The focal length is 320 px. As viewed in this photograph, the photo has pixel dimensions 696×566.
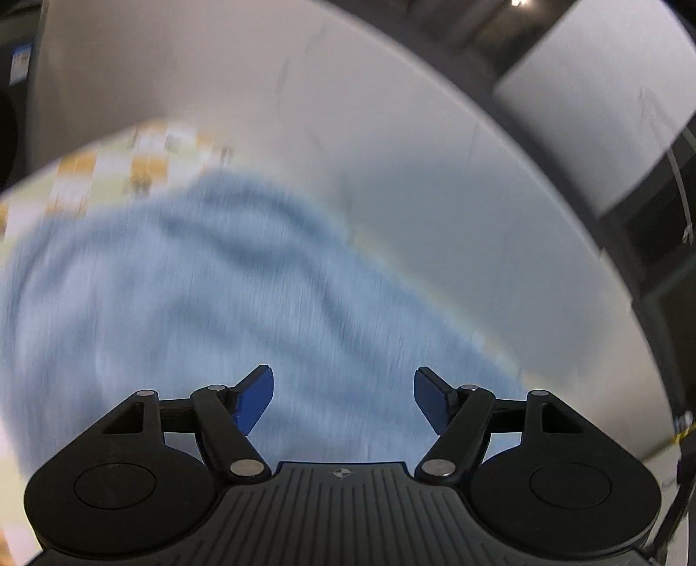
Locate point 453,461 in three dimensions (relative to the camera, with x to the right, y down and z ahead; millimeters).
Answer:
(23, 37, 61)

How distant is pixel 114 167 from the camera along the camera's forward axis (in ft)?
1.088

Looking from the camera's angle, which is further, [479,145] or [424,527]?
[479,145]

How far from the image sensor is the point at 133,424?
7.5 cm

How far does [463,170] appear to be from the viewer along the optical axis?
377 mm

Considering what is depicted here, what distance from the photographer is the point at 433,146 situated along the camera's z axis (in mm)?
371

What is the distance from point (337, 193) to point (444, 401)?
38.9 cm

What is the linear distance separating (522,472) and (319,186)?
1.452 ft

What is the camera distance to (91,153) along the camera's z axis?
0.322 meters

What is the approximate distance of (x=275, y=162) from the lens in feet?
1.438

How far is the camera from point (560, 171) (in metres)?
0.429

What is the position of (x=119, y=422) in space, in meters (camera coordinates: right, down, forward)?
(-0.066, 0.037, 0.070)

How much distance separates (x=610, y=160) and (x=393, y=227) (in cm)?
40.8

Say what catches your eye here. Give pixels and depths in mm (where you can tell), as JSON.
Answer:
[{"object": "pants", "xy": [196, 283]}, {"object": "white board", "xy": [435, 153], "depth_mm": 375}]

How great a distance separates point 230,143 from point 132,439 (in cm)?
47.5

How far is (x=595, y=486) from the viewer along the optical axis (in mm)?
42

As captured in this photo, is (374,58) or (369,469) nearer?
(369,469)
